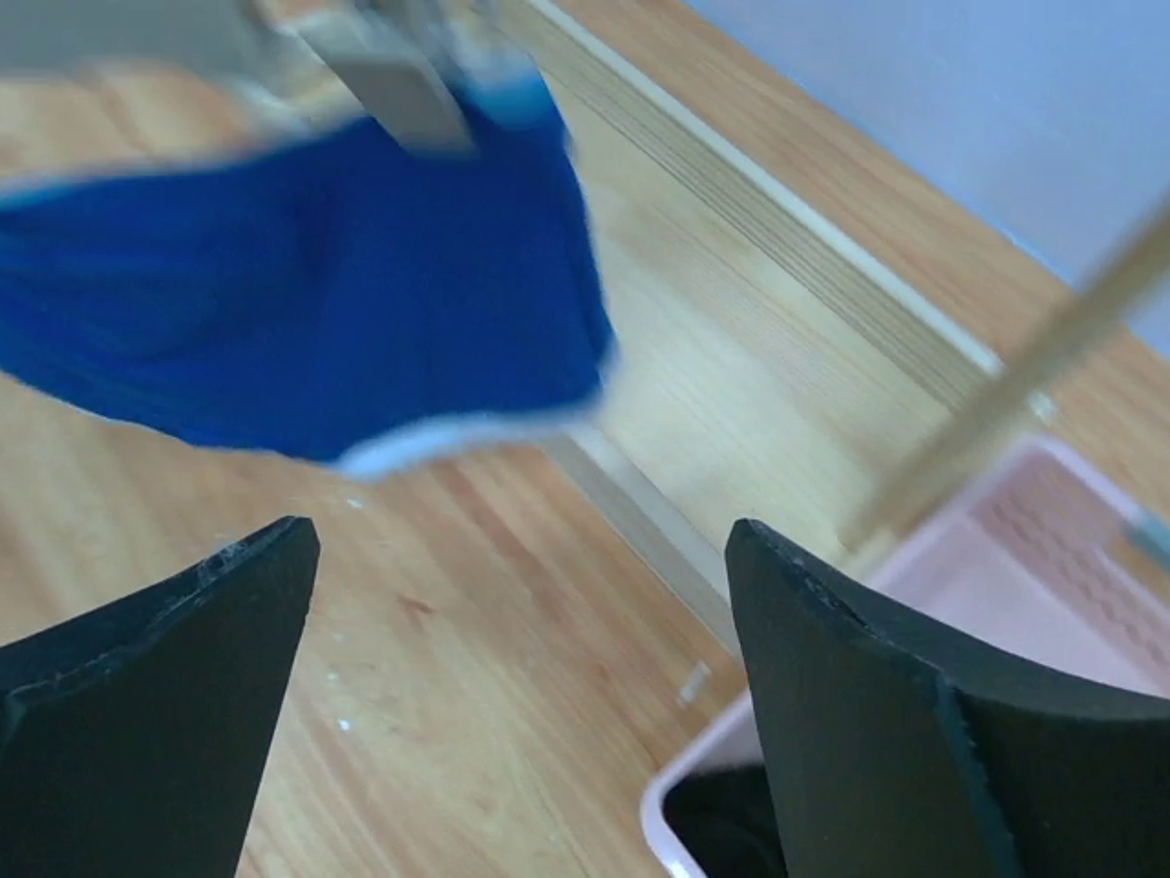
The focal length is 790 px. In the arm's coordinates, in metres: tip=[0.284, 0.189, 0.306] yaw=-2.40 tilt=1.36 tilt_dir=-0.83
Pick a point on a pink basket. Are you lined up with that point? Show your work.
Pink basket: pixel (1002, 567)
Spot straight below the gripper: (515, 743)
Error right in the picture ≈ 0.282 m
Error up in the picture ≈ 0.098 m
Picture right, in the arm's axes = (cos(yaw), sin(yaw)) = (cos(-2.40), sin(-2.40)) = (-0.737, -0.675)
Picture up, in the arm's axes = (-sin(yaw), cos(yaw)) = (0.675, -0.737)
Move = error right · picture right + error up · picture up = 0.282 · (-0.737, -0.675) + 0.098 · (0.675, -0.737) = (-0.142, -0.263) m
Goal = tip + move = (0.284, 0.189) + (-0.142, -0.263) = (0.142, -0.074) m
Length of the move = √((-0.142)² + (-0.263)²) = 0.299 m
Lined up (within 0.02 m)? 0.299 ≥ 0.02, so no
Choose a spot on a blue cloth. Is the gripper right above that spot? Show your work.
Blue cloth: pixel (141, 300)
Spot straight below the gripper: (515, 743)
Error right in the picture ≈ -0.118 m
Error up in the picture ≈ 0.096 m
Picture right, in the arm's axes = (cos(yaw), sin(yaw)) = (cos(-2.40), sin(-2.40)) = (-0.737, -0.675)
Picture up, in the arm's axes = (-sin(yaw), cos(yaw)) = (0.675, -0.737)
Move = error right · picture right + error up · picture up = -0.118 · (-0.737, -0.675) + 0.096 · (0.675, -0.737) = (0.152, 0.009) m
Goal = tip + move = (0.284, 0.189) + (0.152, 0.009) = (0.436, 0.198) m
Length of the move = √(0.152² + 0.009²) = 0.152 m
Lined up (within 0.02 m)? 0.152 ≥ 0.02, so no
